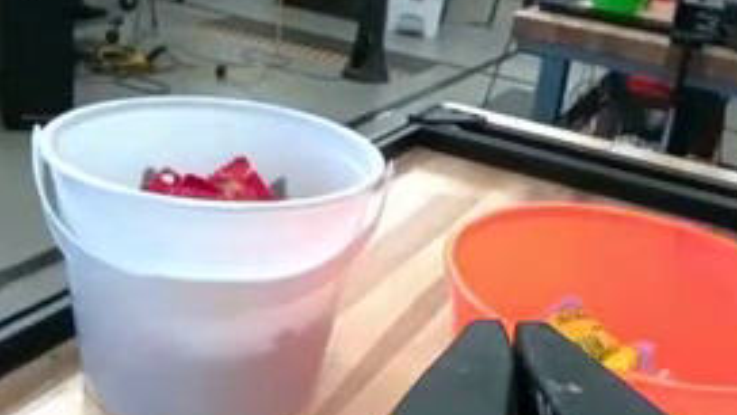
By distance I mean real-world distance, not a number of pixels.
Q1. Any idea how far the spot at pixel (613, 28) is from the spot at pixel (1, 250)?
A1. 171.9 cm

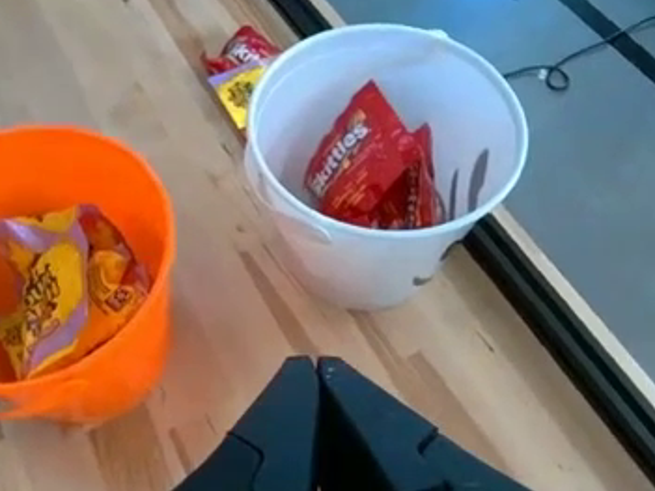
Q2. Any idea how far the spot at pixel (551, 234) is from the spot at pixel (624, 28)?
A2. 80.4 cm

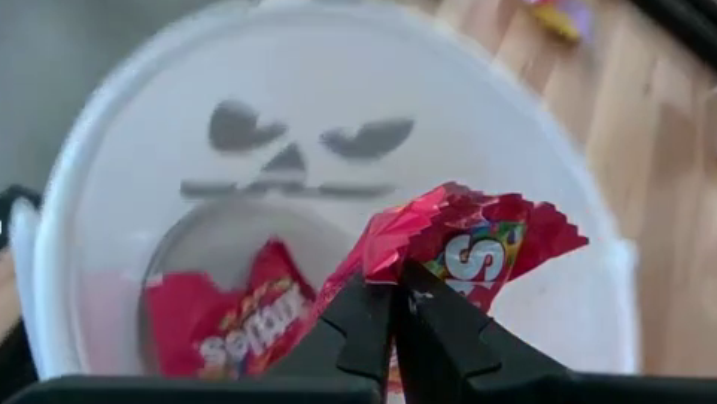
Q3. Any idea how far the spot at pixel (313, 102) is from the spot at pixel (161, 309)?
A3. 9.3 cm

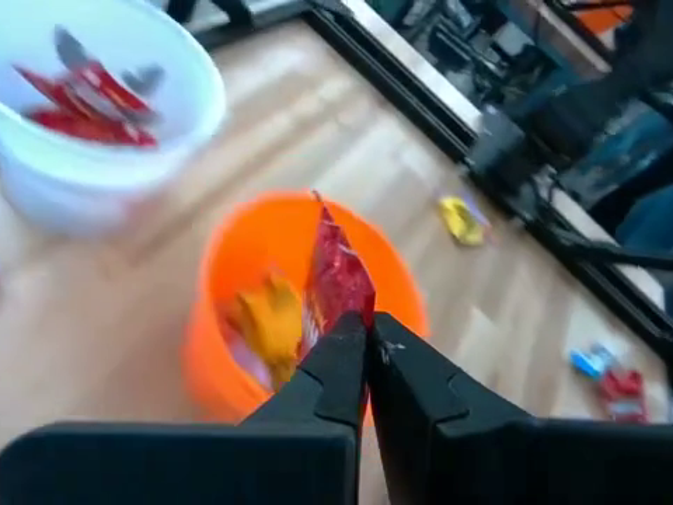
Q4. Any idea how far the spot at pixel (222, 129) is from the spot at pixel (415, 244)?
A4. 24.1 cm

